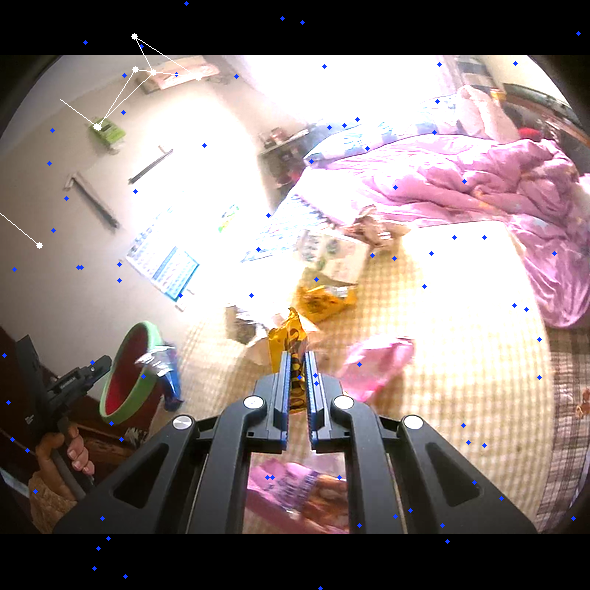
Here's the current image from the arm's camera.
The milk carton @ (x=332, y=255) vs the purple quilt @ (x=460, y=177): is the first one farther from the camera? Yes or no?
No.
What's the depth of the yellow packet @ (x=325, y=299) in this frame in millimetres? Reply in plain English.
The yellow packet @ (x=325, y=299) is at a depth of 256 millimeters.
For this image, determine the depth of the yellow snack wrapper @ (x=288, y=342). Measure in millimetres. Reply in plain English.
The z-distance from the camera to the yellow snack wrapper @ (x=288, y=342) is 131 millimeters.
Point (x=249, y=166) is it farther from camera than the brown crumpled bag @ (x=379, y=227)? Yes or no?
Yes.
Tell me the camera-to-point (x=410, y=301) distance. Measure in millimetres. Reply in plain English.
The estimated depth of point (x=410, y=301) from the camera is 229 millimeters.
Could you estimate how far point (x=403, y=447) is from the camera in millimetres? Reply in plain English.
The camera is separated from point (x=403, y=447) by 56 millimeters.
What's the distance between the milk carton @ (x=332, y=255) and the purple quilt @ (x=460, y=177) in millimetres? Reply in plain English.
A string stretched from the milk carton @ (x=332, y=255) to the purple quilt @ (x=460, y=177) would measure 797 millimeters.
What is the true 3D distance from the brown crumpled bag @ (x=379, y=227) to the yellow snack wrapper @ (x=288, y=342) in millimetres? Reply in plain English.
The straight-line distance between the brown crumpled bag @ (x=379, y=227) and the yellow snack wrapper @ (x=288, y=342) is 220 millimeters.
